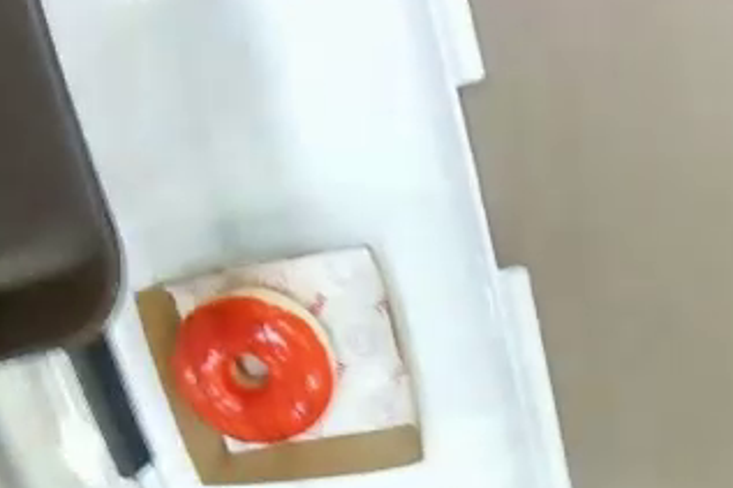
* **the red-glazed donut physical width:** 9.1 cm
